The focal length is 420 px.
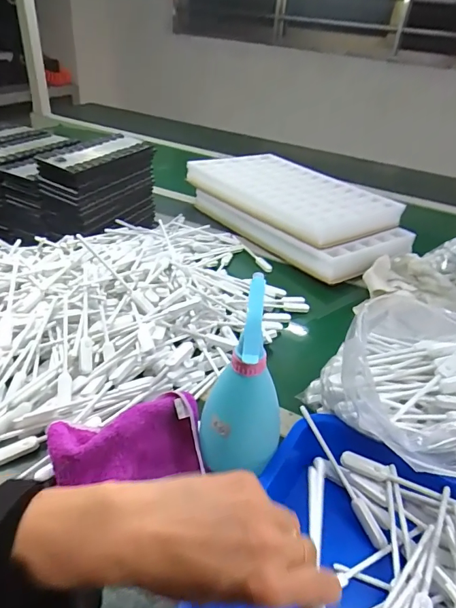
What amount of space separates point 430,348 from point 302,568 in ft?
0.98

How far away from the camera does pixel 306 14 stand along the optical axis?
2098 millimetres

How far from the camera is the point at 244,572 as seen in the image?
0.736ft

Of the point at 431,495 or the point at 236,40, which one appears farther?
the point at 236,40

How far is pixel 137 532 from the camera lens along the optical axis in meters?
0.24

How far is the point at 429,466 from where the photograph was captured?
40.9cm

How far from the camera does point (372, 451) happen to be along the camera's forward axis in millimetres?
428

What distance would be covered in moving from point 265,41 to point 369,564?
8.034 ft

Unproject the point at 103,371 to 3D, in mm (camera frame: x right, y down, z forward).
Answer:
(-148, 80, 500)

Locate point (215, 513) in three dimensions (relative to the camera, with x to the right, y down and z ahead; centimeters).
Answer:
(-0.7, 12.3, 24.7)

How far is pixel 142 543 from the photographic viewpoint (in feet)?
0.77

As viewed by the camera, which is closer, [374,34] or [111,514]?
[111,514]

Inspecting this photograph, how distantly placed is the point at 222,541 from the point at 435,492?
26.0 centimetres

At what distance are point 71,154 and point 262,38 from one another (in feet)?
6.47

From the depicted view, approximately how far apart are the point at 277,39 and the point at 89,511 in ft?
8.10

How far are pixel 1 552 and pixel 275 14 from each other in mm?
2444

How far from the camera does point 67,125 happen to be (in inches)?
59.36

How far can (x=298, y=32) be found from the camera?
215.8cm

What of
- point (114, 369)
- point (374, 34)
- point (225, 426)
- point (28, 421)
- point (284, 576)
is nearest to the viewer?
point (284, 576)

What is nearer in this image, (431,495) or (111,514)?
(111,514)

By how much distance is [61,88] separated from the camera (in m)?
2.17

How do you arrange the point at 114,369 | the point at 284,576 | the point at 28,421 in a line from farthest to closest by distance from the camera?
the point at 114,369 → the point at 28,421 → the point at 284,576

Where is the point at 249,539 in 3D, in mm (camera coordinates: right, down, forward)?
(12, 132, 235)
